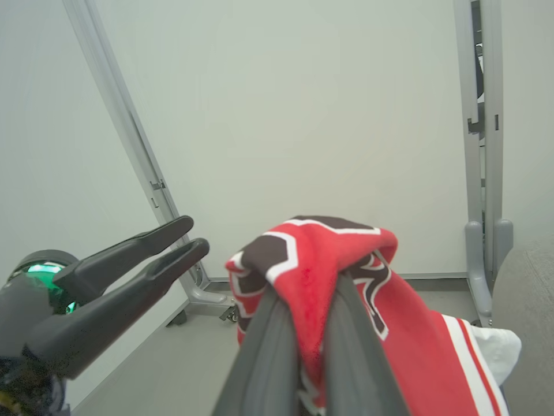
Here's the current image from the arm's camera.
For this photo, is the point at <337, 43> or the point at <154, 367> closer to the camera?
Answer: the point at <337, 43>
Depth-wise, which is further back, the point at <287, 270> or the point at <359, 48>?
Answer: the point at <359, 48>
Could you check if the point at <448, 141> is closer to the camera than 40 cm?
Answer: no
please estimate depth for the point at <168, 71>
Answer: ~86.5 cm
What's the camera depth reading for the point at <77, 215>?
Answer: ~76.4 cm
